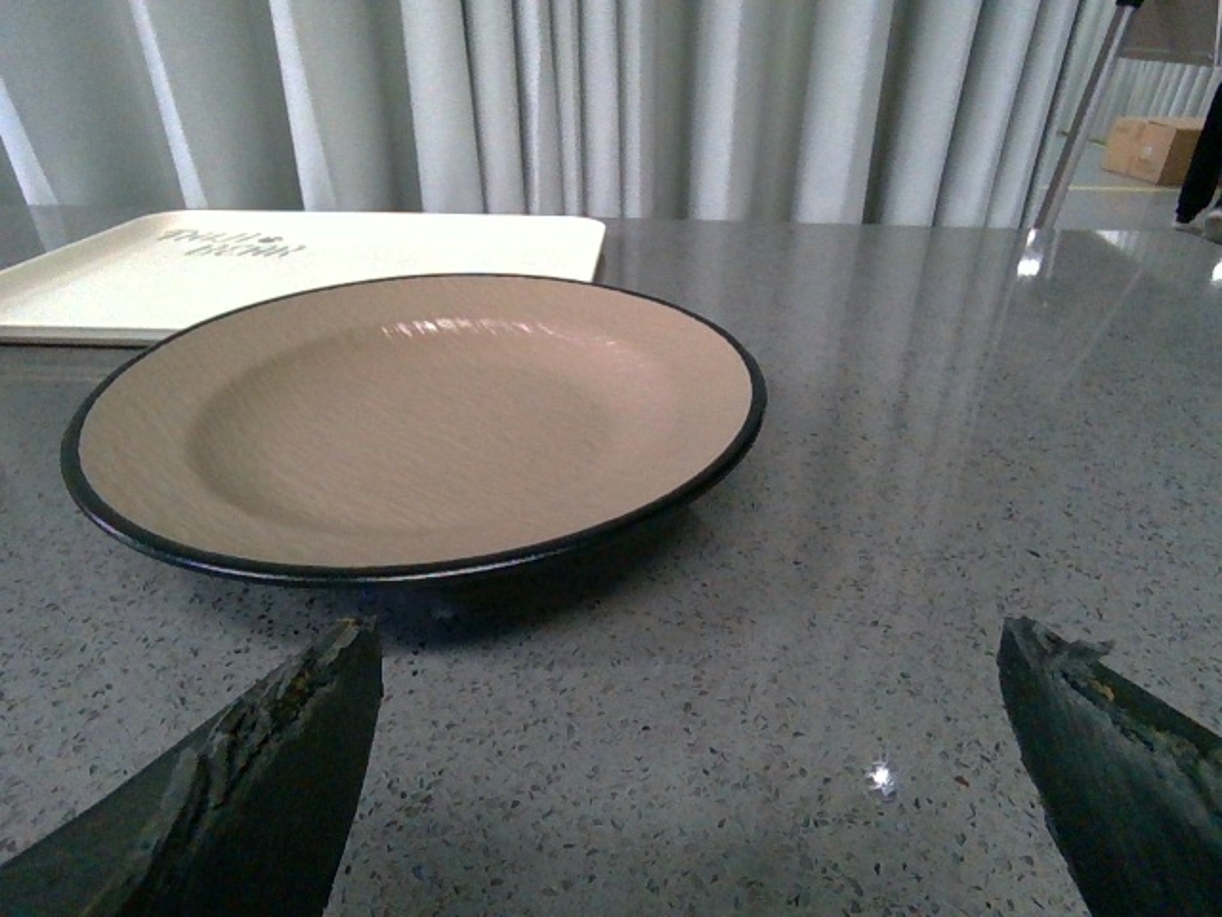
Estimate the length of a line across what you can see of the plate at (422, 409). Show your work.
Physical span: about 20.9 cm
Edges: (72, 418), (753, 442)
Apparent span = sqrt((753 - 72)^2 + (442 - 418)^2) = 681 px
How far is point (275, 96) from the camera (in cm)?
67.6
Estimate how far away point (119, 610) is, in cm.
22.8
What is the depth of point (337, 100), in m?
0.648
